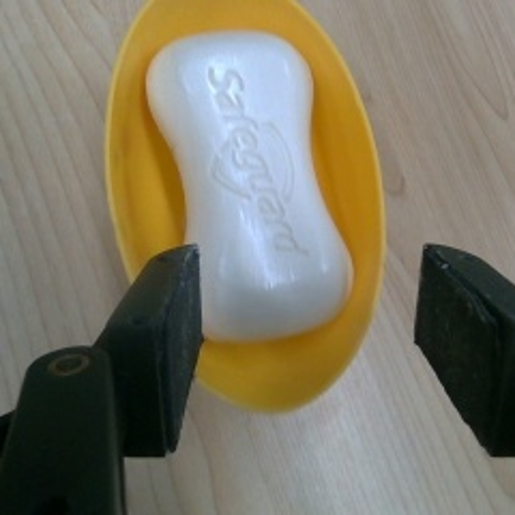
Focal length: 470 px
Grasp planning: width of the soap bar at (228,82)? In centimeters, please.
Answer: Around 4.1 centimeters, I'd say.
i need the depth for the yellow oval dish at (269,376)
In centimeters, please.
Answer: Maybe 13.2 centimeters.
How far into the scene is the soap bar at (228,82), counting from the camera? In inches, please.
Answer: Close to 5.6 inches.
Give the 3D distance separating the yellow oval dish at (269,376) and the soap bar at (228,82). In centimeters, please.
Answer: Somewhere around 8.9 centimeters.
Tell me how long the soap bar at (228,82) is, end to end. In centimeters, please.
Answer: Approximately 9.6 centimeters.
